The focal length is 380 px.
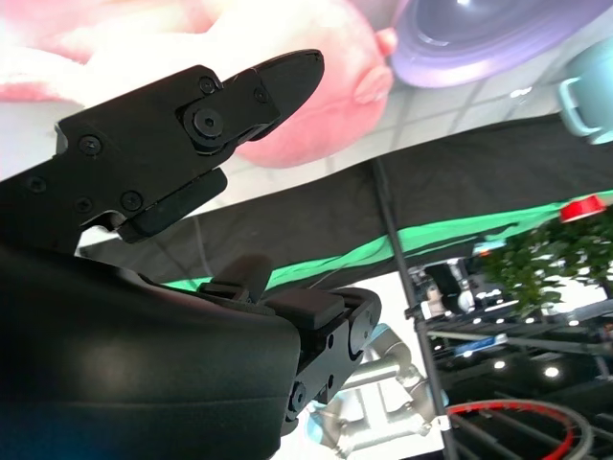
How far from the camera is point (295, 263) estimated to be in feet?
3.163

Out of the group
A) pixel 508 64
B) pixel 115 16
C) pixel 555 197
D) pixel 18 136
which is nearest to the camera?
pixel 115 16

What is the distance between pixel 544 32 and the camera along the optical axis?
1.064 feet

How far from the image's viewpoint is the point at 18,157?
30.7 cm

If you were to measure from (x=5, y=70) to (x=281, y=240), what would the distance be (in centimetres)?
77.8

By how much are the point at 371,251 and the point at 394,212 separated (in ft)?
0.352

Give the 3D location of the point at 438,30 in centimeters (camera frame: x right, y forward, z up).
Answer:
(10.5, 30.4, 16.5)

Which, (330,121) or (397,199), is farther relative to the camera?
(397,199)

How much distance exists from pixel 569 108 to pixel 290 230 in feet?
2.190

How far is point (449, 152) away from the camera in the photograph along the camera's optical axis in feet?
2.915

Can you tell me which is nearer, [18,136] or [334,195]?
[18,136]

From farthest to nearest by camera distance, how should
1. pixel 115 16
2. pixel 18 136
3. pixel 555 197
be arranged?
pixel 555 197 > pixel 18 136 > pixel 115 16

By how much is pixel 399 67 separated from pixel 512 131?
717mm

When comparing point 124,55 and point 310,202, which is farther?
point 310,202

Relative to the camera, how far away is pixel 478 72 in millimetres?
346

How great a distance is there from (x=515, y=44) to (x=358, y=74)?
0.202m

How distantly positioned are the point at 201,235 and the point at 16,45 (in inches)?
32.10

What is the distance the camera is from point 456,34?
1.039 ft

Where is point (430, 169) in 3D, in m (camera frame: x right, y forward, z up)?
(0.285, 0.889, 0.150)

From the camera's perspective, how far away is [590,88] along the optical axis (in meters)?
0.408

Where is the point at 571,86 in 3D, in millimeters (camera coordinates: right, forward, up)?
(303, 431, 169)

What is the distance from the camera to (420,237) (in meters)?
0.935

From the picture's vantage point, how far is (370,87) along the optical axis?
0.769 ft
